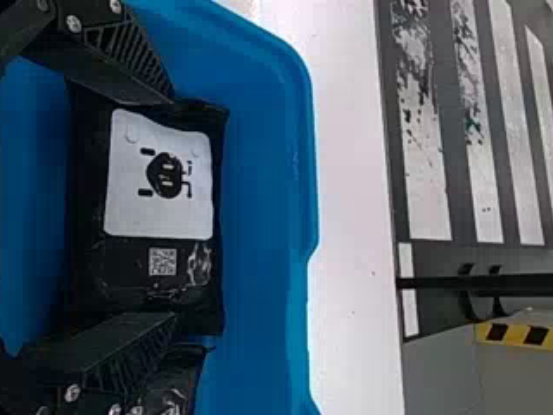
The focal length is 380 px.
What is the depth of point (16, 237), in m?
0.171
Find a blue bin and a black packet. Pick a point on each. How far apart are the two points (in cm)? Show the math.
Blue bin: pixel (235, 68), depth ≈ 21.6 cm
Black packet: pixel (144, 217), depth ≈ 18.8 cm
Offset across the image ≈ 9.4 cm
Depth offset = 21.6 - 18.8 = 2.8 cm
Distance = √(offset across the image² + depth offset²) = √(9.4² + 2.8²) = 9.8 cm
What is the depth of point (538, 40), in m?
4.106
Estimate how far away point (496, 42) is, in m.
3.133
